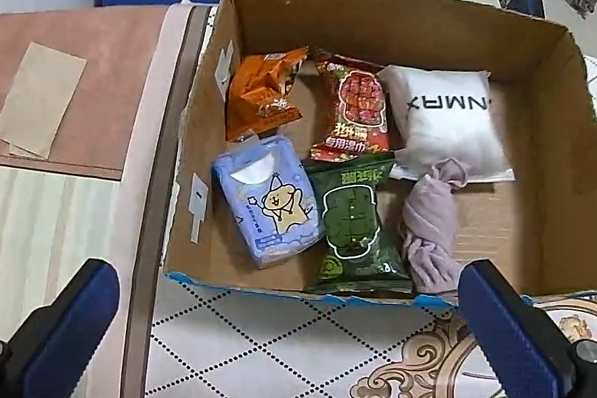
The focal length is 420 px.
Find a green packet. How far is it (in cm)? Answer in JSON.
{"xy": [364, 262], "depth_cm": 30.4}
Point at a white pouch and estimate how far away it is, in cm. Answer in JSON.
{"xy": [439, 110], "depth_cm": 34.1}
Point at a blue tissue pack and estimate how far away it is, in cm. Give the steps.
Position in the image: (262, 181)
Edges: (247, 145), (296, 253)
Apparent span = √((296 − 247)² + (253 − 145)²) = 119 px
True span ≈ 10.0 cm
Distance = focal length × true span / apparent span = 420 × 10.0 / 119 = 35.3 cm
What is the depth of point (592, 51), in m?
1.32
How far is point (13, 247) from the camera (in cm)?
35.4
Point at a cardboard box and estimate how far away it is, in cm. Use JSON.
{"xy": [545, 226], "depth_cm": 34.5}
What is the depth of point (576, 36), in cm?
134.8
